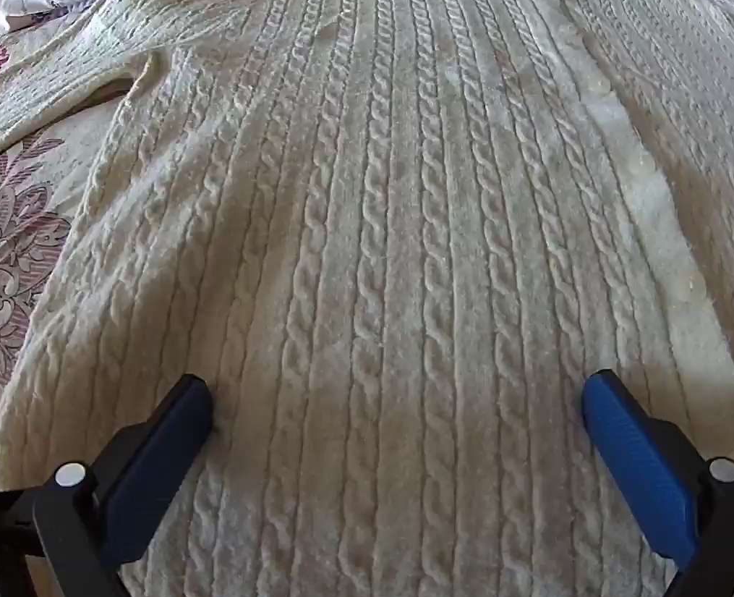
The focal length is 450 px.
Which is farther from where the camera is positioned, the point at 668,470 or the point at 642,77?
the point at 642,77

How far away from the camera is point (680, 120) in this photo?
156 millimetres

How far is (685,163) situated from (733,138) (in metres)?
0.054

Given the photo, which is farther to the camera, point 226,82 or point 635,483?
point 226,82

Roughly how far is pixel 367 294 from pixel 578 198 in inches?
3.02

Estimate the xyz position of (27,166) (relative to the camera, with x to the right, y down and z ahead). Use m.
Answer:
(-0.177, -0.062, 0.173)

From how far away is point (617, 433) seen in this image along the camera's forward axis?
8.4cm

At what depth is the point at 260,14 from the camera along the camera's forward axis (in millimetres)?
209

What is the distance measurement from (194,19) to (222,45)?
0.049 metres

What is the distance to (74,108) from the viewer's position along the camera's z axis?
0.623ft

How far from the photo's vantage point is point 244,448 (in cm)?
10.3

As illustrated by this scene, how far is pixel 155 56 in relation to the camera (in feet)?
0.587

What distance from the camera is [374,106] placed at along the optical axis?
157mm

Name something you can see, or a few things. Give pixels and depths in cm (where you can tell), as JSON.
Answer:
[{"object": "cream cable-knit cardigan", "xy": [401, 218]}, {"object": "button placket", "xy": [670, 247], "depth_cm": 11.7}]

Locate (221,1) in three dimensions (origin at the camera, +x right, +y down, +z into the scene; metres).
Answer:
(-0.093, -0.178, 0.217)

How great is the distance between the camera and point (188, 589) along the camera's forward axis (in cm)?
8.4

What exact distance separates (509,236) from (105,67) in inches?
8.12

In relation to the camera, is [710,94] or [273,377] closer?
[273,377]
